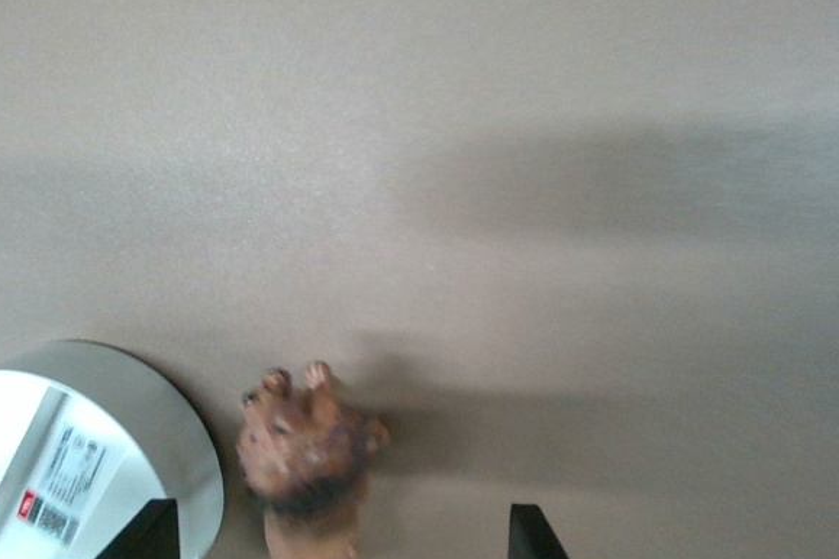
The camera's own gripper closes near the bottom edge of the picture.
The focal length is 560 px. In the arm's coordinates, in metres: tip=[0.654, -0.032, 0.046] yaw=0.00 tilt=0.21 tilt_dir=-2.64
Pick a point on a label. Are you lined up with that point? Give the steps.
Label: at (58, 478)
Going straight down, the gripper lands at: (344, 537)
Error right in the picture ~ -0.114 m
Error up in the picture ~ 0.000 m
Picture right, in the arm's axes = (cos(yaw), sin(yaw)) = (cos(0.00), sin(0.00)) = (1.000, 0.000)
Picture up, in the arm's axes = (-sin(yaw), cos(yaw)) = (0.000, 1.000)
Move = error right * picture right + error up * picture up = -0.114 * (1.000, 0.000) + 0.000 * (0.000, 1.000) = (-0.114, 0.000) m
Target = tip + move = (0.654, -0.032) + (-0.114, 0.000) = (0.540, -0.032) m
Distance to move = sqrt((-0.114)**2 + 0.000**2) = 0.114 m
Lined up (within 0.02 m)? 0.114 >= 0.02, so no
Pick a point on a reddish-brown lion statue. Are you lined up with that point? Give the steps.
Reddish-brown lion statue: at (305, 494)
Going straight down, the gripper lands at: (344, 537)
Error right in the picture ~ -0.005 m
Error up in the picture ~ 0.023 m
Picture right, in the arm's axes = (cos(yaw), sin(yaw)) = (cos(0.00), sin(0.00)) = (1.000, 0.000)
Picture up, in the arm's axes = (-sin(yaw), cos(yaw)) = (0.000, 1.000)
Move = error right * picture right + error up * picture up = -0.005 * (1.000, 0.000) + 0.023 * (0.000, 1.000) = (-0.005, 0.023) m
Target = tip + move = (0.654, -0.032) + (-0.005, 0.023) = (0.649, -0.009) m
Distance to move = sqrt((-0.005)**2 + 0.023**2) = 0.024 m
Lined up (within 0.02 m)? 0.024 >= 0.02, so no
